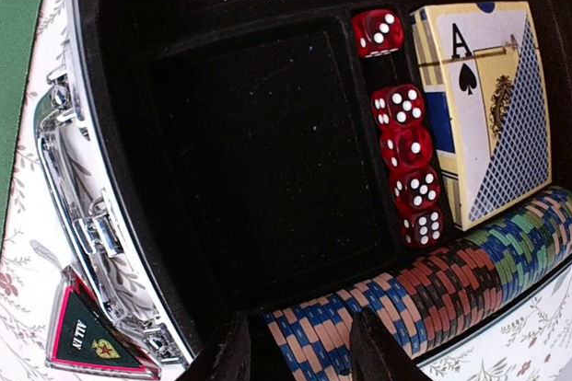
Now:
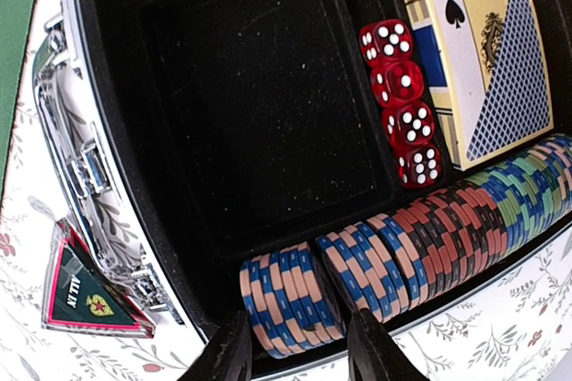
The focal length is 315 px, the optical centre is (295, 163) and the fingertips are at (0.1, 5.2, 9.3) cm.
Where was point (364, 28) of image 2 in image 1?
[377, 92]
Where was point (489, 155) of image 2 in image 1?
[489, 215]
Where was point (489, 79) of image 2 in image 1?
[495, 143]
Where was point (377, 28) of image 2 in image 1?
[390, 95]
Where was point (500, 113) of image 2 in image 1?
[503, 175]
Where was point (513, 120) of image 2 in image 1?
[514, 179]
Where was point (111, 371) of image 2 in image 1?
out of view
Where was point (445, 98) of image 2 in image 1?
[452, 162]
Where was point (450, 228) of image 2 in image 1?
[450, 290]
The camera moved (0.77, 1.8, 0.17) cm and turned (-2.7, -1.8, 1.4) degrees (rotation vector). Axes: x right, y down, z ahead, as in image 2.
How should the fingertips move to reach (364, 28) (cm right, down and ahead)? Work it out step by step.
Match in image 1: (377, 92)
Lens distortion: too large to triangulate
Estimated depth ~ 10.8 cm
Right of the camera ~ 2.6 cm
Down from the camera ~ -5.0 cm
From the fingertips = (right, down, depth) - fingertips = (2.6, -5.0, 10.8) - (0.1, 5.2, 9.3) = (2.5, -10.2, 1.5) cm
Between the fingers? no
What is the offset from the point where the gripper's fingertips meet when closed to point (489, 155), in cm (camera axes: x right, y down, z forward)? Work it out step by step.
Match in image 1: (489, 215)
Lens distortion: too large to triangulate
Estimated depth ~ 11.4 cm
Right of the camera ~ 8.1 cm
Down from the camera ~ -0.3 cm
From the fingertips = (right, down, depth) - fingertips = (8.1, -0.3, 11.4) - (0.1, 5.2, 9.3) = (8.0, -5.5, 2.1) cm
Between the fingers? no
